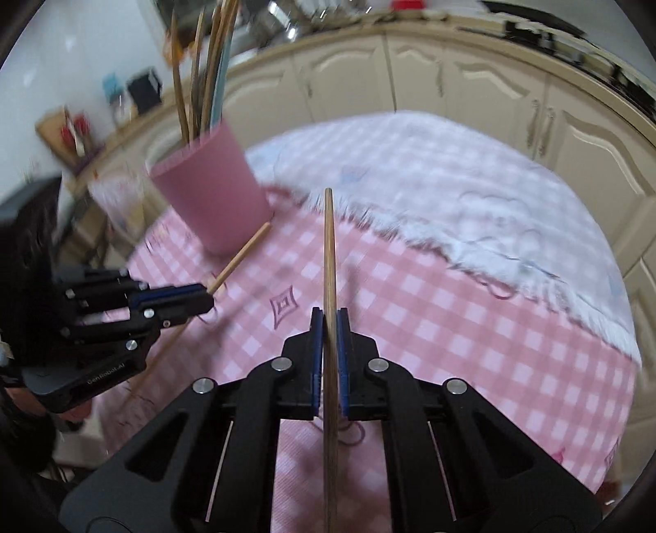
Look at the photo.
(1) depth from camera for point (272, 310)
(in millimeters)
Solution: Around 182 millimeters
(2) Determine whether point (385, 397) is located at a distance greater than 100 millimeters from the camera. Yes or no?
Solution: No
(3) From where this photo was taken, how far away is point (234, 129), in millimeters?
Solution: Around 968 millimeters
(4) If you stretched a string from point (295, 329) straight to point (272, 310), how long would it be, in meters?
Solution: Around 0.025 meters
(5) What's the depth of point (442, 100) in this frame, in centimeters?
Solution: Around 75.3 centimeters
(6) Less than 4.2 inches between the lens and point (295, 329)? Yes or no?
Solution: No
